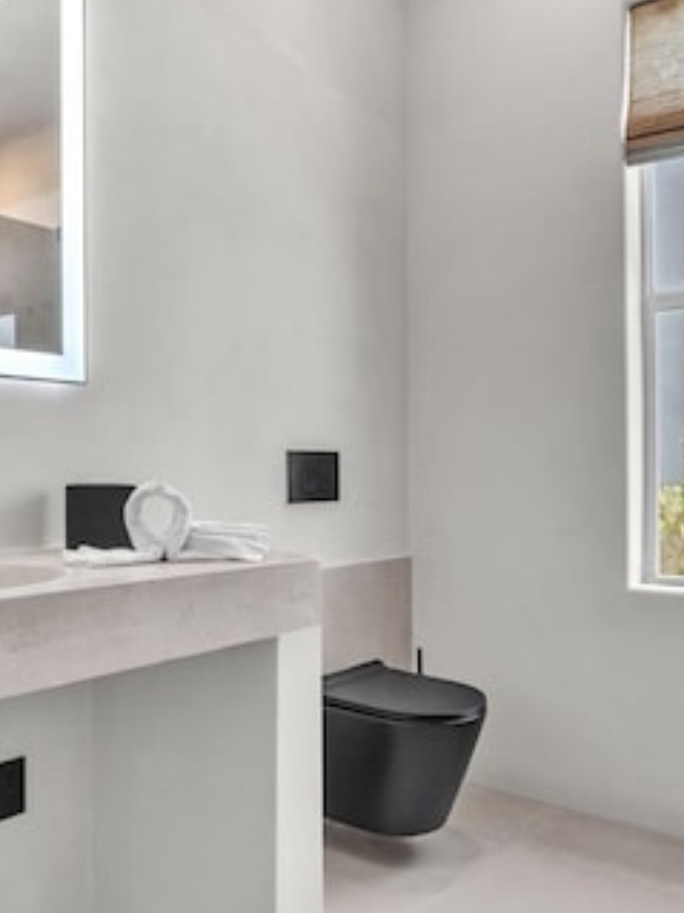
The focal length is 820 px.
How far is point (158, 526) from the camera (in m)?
1.44
